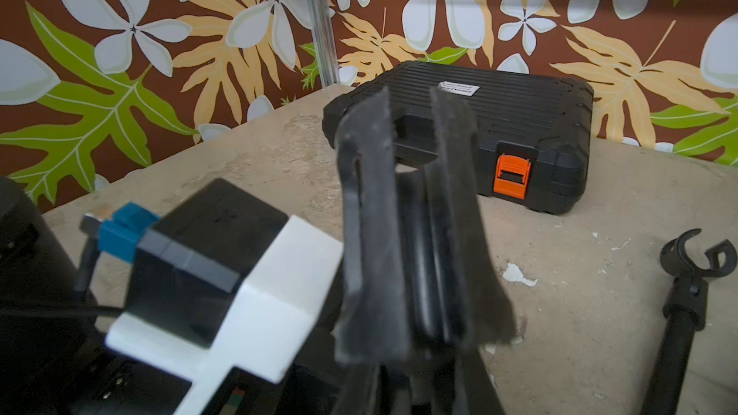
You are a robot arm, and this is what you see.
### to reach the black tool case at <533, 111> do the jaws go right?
Yes.

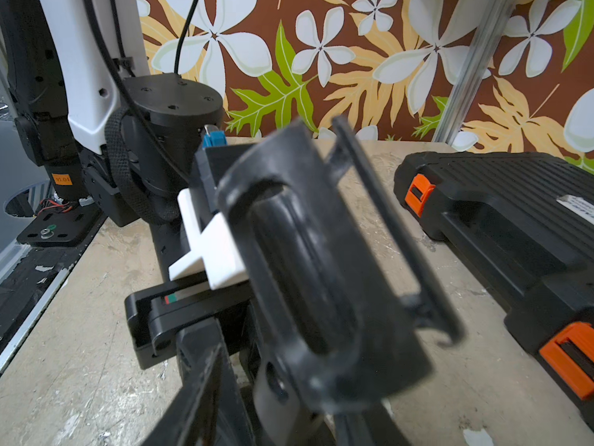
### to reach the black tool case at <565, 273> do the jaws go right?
Yes.

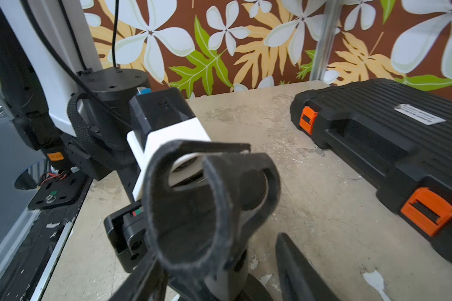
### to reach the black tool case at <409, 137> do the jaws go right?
Yes.

